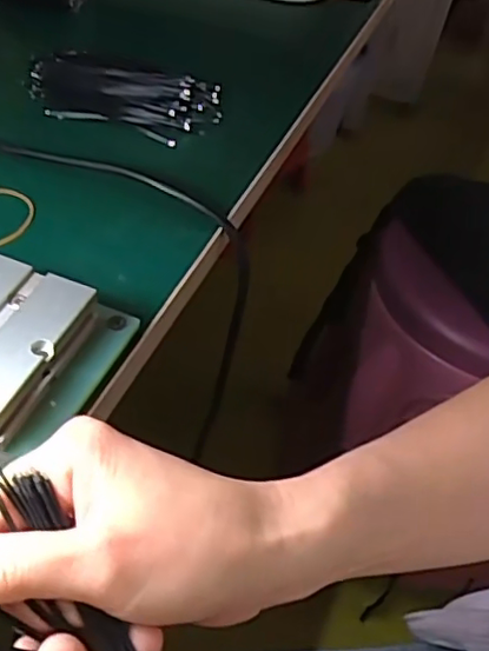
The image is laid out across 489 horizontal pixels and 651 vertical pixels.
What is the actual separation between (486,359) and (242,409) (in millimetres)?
461

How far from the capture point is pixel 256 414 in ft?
3.602

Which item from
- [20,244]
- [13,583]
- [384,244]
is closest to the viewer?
[13,583]

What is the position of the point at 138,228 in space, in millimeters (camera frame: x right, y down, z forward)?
(-55, -50, 357)

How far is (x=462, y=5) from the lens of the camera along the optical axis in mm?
2207

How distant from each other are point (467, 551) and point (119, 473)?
0.155 m

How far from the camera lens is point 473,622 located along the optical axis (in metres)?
0.405

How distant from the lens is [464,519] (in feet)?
0.905

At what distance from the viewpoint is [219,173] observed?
406 mm

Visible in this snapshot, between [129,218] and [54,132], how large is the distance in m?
0.097

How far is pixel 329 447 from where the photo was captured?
1117mm

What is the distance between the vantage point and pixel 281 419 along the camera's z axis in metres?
1.105

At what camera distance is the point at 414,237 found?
0.727 m

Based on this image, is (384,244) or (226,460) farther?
(226,460)

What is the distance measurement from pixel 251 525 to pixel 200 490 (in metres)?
0.019

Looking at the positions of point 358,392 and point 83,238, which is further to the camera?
point 358,392

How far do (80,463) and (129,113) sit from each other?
0.906ft

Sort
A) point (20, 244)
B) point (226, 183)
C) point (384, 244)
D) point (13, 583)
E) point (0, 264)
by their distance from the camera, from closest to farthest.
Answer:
point (13, 583)
point (0, 264)
point (20, 244)
point (226, 183)
point (384, 244)

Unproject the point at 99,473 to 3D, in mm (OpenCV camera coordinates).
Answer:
(-45, 47, 213)

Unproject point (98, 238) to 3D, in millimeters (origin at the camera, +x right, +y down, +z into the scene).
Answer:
(-75, -44, 350)

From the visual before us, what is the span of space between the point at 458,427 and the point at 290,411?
83.3 cm

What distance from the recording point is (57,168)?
379 mm

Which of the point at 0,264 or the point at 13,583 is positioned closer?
the point at 13,583
